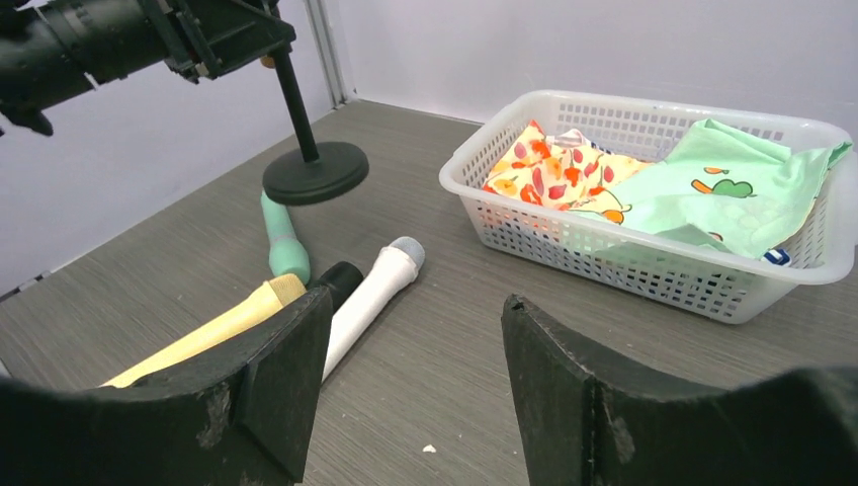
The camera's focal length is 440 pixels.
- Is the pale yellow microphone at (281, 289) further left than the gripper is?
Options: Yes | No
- Yes
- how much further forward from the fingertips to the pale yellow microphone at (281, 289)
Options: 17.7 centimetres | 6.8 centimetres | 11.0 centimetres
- 17.7 centimetres
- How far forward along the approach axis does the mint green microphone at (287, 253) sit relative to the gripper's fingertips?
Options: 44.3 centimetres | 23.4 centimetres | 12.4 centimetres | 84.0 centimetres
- 23.4 centimetres
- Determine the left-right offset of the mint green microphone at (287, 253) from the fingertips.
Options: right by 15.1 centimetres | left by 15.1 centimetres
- left by 15.1 centimetres
